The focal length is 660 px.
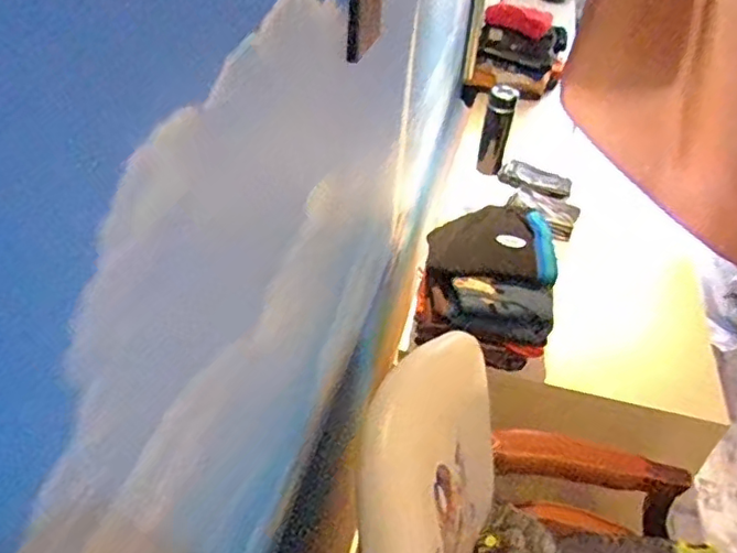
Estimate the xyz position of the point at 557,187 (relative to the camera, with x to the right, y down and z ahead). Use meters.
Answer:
(0.468, -0.219, 1.612)

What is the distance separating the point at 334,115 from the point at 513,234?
385mm

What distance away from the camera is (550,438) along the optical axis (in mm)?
1104

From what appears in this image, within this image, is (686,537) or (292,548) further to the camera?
(686,537)

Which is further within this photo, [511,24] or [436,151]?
[511,24]

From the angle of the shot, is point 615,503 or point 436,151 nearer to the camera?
point 615,503

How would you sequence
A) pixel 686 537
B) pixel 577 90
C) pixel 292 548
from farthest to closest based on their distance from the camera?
pixel 686 537, pixel 577 90, pixel 292 548

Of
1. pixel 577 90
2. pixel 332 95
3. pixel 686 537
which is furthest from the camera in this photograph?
pixel 686 537

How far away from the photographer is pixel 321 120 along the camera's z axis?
1.14 meters

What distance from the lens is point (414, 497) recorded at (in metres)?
0.78

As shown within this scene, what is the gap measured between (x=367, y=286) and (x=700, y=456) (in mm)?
671

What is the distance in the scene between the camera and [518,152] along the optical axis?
6.877 ft

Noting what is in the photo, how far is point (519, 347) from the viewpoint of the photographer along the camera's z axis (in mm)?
1155

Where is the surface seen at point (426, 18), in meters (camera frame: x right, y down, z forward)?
(0.113, -0.498, 1.268)

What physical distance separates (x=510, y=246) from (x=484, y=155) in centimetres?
48.6

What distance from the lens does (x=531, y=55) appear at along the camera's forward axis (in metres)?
1.92

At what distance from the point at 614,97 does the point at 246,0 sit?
91.9cm

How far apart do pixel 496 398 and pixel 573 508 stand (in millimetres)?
243

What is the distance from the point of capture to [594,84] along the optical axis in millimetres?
1442

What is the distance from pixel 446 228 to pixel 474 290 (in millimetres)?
191

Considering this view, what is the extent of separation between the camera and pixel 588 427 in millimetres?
1213

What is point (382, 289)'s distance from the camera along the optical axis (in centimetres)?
119.6

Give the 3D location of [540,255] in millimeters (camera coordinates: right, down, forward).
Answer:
(306, -38, 1164)
